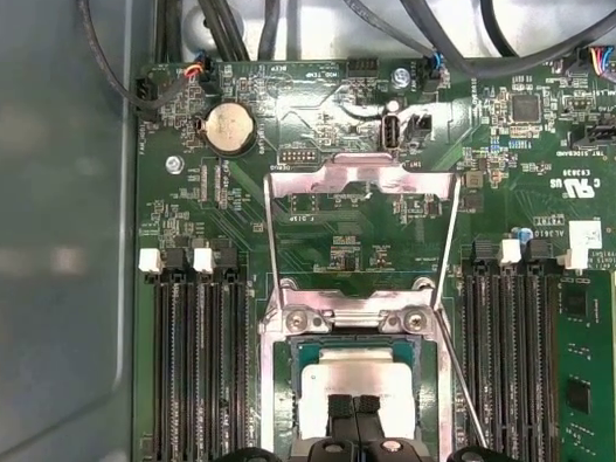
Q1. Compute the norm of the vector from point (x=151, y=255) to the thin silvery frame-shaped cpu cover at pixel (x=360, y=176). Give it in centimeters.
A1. 8 cm

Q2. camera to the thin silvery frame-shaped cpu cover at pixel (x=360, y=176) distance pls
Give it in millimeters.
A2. 179 mm

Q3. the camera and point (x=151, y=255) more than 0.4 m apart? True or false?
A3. false

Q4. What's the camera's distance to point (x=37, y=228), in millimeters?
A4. 137 mm

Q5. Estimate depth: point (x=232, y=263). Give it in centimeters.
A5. 17 cm

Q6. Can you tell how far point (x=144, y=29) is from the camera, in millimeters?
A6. 205 mm

